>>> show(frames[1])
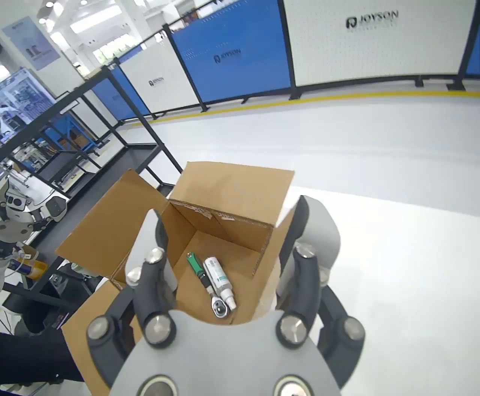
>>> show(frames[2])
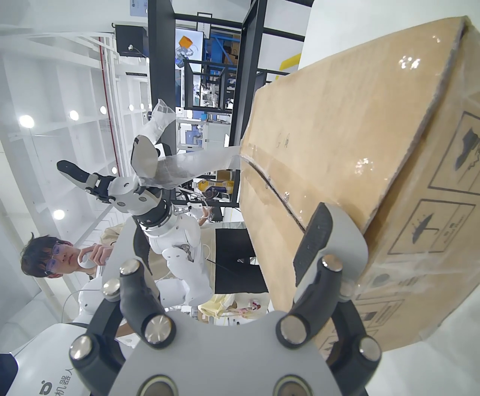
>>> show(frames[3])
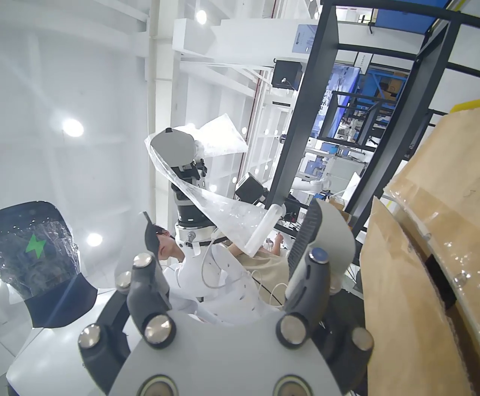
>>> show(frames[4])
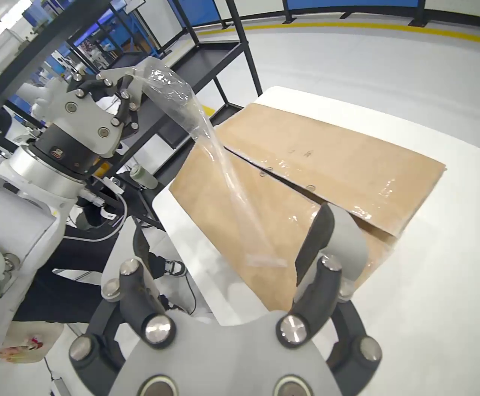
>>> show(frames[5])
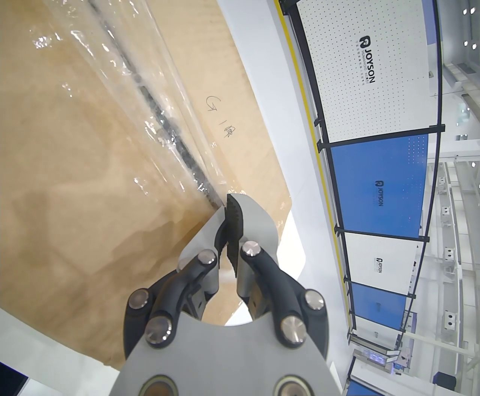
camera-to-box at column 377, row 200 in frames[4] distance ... 0.17 m
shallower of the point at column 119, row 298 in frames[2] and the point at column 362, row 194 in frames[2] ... the point at column 119, row 298 in frames[2]
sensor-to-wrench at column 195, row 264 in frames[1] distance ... 0.47 m
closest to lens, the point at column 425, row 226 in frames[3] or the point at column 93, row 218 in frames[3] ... the point at column 425, row 226 in frames[3]
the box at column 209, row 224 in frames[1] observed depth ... 0.48 m
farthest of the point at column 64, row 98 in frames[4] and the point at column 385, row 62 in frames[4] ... the point at column 385, row 62 in frames[4]
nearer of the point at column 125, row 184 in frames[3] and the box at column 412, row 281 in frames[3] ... the box at column 412, row 281 in frames[3]
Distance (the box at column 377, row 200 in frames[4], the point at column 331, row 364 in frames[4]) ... 0.16 m
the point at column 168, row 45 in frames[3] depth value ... 2.87 m
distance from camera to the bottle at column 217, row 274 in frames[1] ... 0.42 m
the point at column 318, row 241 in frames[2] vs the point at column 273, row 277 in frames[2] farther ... the point at column 273, row 277 in frames[2]
